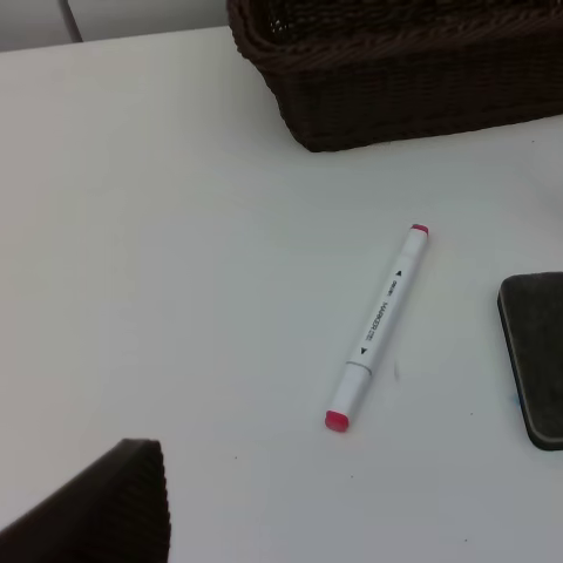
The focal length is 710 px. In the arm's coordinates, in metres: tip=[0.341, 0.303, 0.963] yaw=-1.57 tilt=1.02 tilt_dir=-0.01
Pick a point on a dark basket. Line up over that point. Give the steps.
Dark basket: at (359, 73)
Where the gripper would land: below the picture
Gap right in the picture ≈ -0.006 m
Gap up in the picture ≈ 0.350 m
Picture right, in the arm's axes = (cos(yaw), sin(yaw)) = (cos(-1.57), sin(-1.57)) = (0.001, -1.000)
Picture up, in the arm's axes = (-sin(yaw), cos(yaw)) = (1.000, 0.001)
Move = gap right × picture right + gap up × picture up = -0.006 × (0.001, -1.000) + 0.350 × (1.000, 0.001) = (0.350, 0.006) m
New position = tip + move = (0.341, 0.303) + (0.350, 0.006) = (0.691, 0.309) m
Length of the move = √(0.350² + 0.006²) = 0.350 m
Already lined up (within 0.02 m)? 0.350 ≥ 0.02, so no
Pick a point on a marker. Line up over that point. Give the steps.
Marker: at (361, 364)
Where the gripper would land: below the picture
Gap right in the picture ≈ -0.004 m
Gap up in the picture ≈ 0.163 m
Picture right, in the arm's axes = (cos(yaw), sin(yaw)) = (cos(-1.57), sin(-1.57)) = (0.001, -1.000)
Picture up, in the arm's axes = (-sin(yaw), cos(yaw)) = (1.000, 0.001)
Move = gap right × picture right + gap up × picture up = -0.004 × (0.001, -1.000) + 0.163 × (1.000, 0.001) = (0.163, 0.004) m
New position = tip + move = (0.341, 0.303) + (0.163, 0.004) = (0.504, 0.307) m
Length of the move = √(0.163² + 0.004²) = 0.163 m
Already lined up (within 0.02 m)? 0.163 ≥ 0.02, so no
